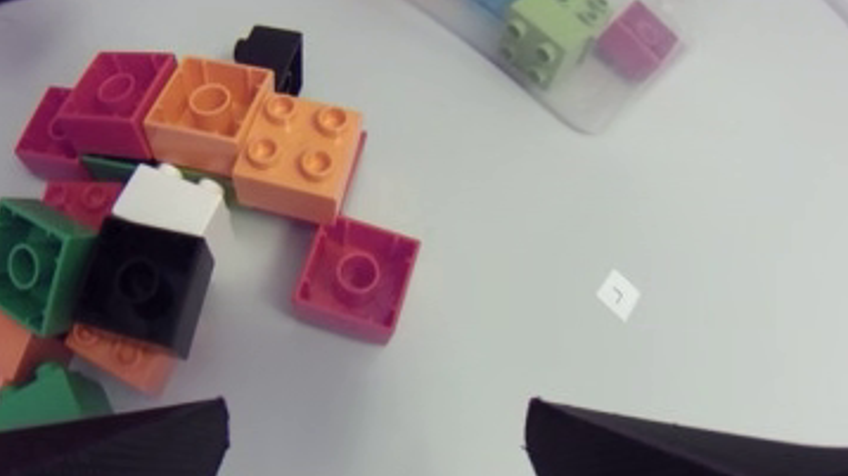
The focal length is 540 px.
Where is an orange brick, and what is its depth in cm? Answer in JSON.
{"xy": [292, 174], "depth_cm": 14.8}
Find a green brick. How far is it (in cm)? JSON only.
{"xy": [39, 240], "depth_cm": 13.6}
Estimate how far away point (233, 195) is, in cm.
18.1
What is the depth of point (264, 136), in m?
0.147
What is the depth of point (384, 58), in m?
0.222
